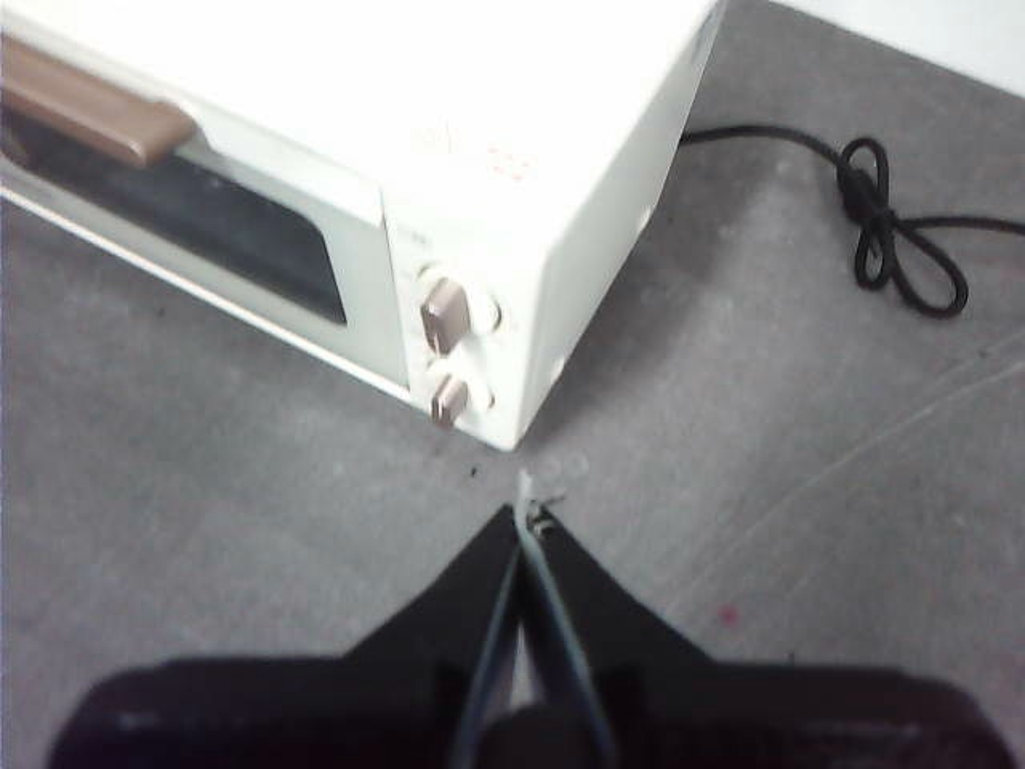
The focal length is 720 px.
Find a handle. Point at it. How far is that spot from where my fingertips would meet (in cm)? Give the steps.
Where the fingertips would meet: pixel (531, 555), depth ~ 12.3 cm
Handle: pixel (125, 127), depth ~ 25.8 cm
Ahead = object depth - fingertip depth = 25.8 - 12.3 = 13.5 cm
Right of the fingertips ~ -14.3 cm
Down from the fingertips ~ -12.0 cm
Distance = sqrt(ahead**2 + right**2 + down**2) = sqrt(13.5**2 + (-14.3)**2 + (-12.0)**2) = 23.0 cm
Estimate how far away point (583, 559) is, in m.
0.106
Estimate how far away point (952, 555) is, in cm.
41.1
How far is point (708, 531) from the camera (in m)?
0.407
